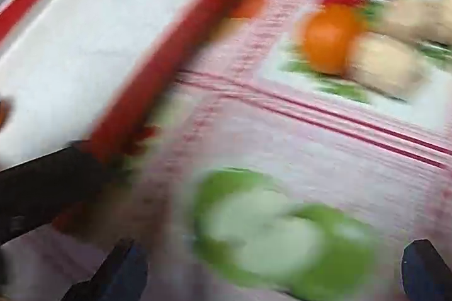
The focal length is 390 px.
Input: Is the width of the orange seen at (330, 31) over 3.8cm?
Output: no
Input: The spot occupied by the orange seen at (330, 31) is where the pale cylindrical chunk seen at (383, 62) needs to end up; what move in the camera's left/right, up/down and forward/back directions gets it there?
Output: left by 2.3cm, up by 1.5cm and forward by 0.6cm
